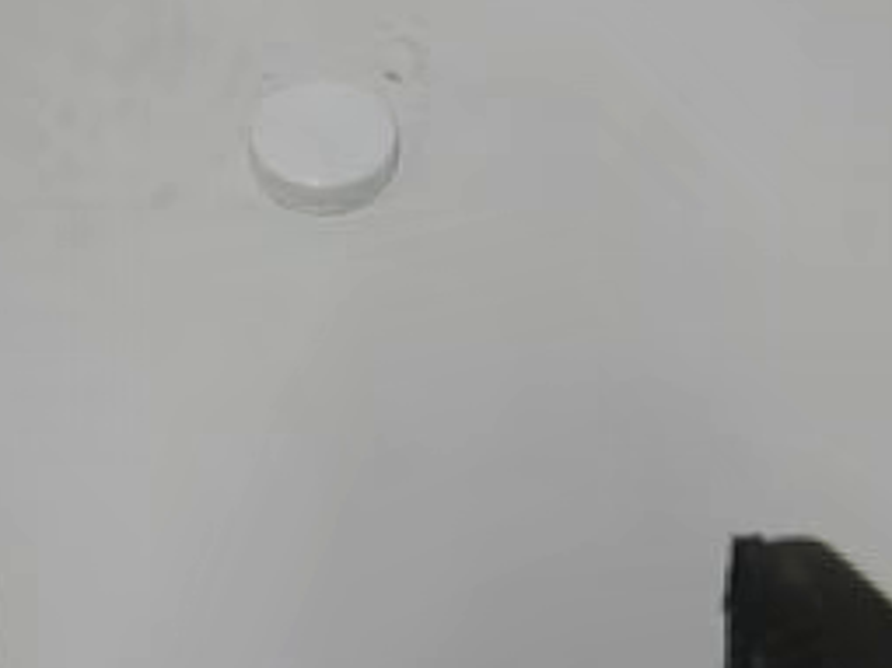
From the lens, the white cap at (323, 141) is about 43cm away.
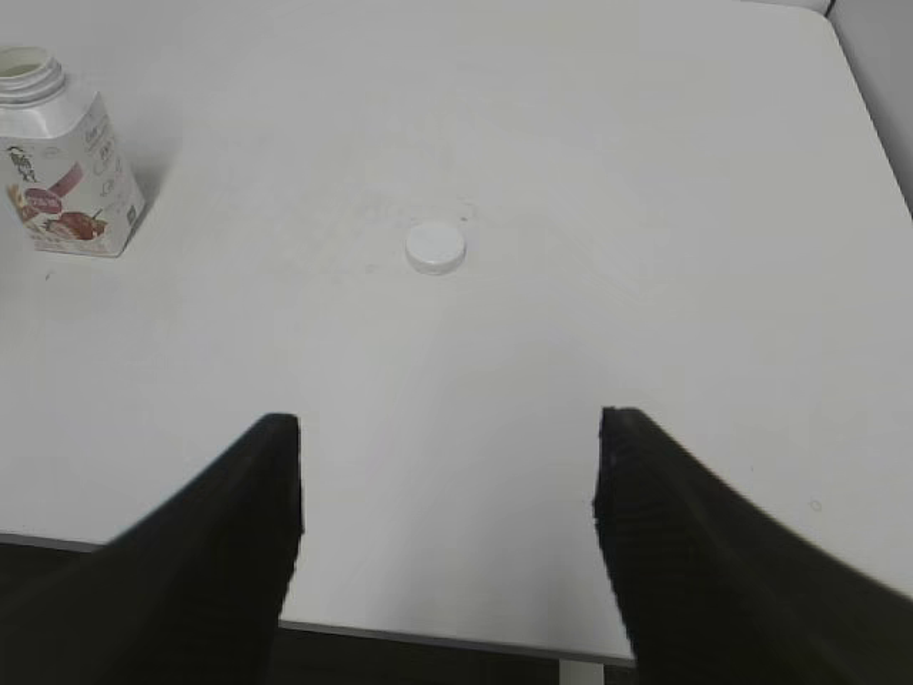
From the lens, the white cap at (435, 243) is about 43cm away.
